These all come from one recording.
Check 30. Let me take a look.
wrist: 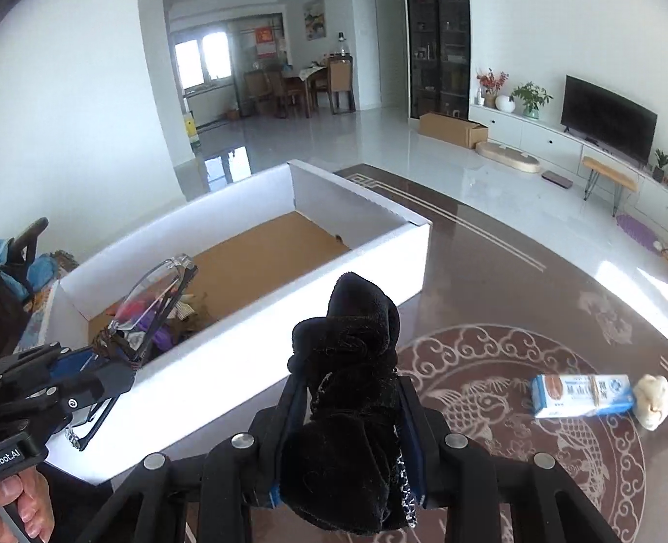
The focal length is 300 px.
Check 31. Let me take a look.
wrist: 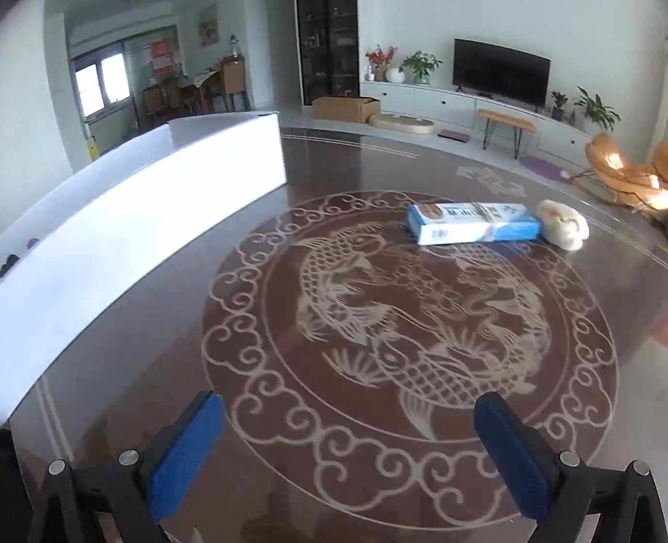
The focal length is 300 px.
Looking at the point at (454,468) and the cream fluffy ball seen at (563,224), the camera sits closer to the point at (454,468).
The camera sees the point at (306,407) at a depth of 15.9cm.
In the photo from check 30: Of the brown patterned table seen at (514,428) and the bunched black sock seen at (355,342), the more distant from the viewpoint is the brown patterned table.
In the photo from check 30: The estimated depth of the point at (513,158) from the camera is 207.8cm.
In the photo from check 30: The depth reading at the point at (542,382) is 23.3cm.
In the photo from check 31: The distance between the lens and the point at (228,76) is 334.5cm.
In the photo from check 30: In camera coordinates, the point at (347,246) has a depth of 46.4cm.
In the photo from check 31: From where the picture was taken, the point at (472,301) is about 21.3cm away.
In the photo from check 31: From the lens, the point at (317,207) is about 33.2cm away.
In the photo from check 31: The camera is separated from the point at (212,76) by 327.6cm.
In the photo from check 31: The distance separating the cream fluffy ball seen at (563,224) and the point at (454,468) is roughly 25.4cm.
